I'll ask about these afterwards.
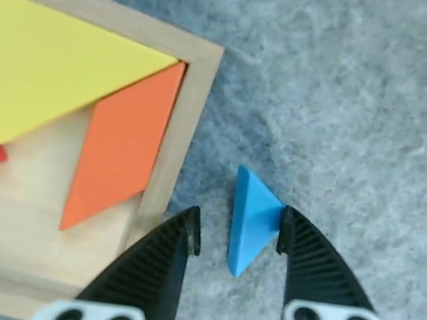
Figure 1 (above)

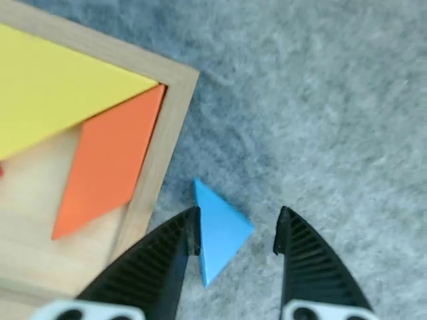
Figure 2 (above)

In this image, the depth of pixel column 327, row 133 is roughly 0.139 meters.
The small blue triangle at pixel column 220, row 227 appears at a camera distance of 0.131 meters.
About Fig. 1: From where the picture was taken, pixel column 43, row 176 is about 0.112 meters away.
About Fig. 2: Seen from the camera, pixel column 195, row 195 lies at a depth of 0.132 meters.
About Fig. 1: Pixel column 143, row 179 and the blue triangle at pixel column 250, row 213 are 0.043 meters apart.
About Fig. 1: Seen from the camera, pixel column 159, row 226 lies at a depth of 0.105 meters.
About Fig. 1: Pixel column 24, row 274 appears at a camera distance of 0.116 meters.
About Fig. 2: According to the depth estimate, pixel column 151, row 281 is 0.085 meters from the camera.
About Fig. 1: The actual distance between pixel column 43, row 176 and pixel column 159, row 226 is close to 0.048 meters.
